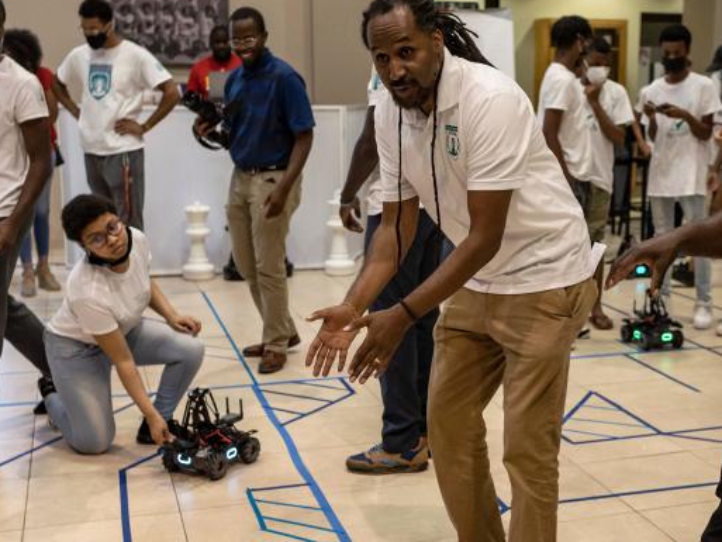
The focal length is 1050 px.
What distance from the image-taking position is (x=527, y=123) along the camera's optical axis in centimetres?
263

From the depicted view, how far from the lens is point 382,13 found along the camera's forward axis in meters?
2.61

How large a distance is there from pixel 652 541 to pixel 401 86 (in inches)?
71.7

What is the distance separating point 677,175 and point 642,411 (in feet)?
7.06

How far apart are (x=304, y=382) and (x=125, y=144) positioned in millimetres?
2291

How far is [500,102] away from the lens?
8.48 feet

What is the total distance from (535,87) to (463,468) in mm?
10931

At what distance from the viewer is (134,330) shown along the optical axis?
4.43 m

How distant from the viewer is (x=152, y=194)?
823 centimetres

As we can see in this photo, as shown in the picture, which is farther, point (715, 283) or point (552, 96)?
point (715, 283)

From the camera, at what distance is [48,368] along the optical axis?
4720 mm

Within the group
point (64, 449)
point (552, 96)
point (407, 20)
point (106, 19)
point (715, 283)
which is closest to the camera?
point (407, 20)

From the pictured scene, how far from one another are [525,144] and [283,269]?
10.1 ft

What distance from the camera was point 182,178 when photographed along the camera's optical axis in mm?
8277

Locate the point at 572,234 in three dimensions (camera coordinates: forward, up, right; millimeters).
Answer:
(2731, 97, 555)

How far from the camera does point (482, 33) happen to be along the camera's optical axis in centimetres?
877

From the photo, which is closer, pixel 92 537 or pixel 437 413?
pixel 437 413

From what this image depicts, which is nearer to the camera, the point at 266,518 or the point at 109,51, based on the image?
the point at 266,518

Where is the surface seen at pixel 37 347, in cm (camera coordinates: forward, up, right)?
(472, -33, -140)

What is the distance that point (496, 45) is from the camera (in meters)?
8.88

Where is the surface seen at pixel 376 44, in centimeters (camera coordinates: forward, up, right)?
(261, 56, 4)

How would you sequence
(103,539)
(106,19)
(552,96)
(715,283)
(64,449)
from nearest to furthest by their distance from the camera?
1. (103,539)
2. (64,449)
3. (552,96)
4. (106,19)
5. (715,283)

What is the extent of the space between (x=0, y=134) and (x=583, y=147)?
3008 mm
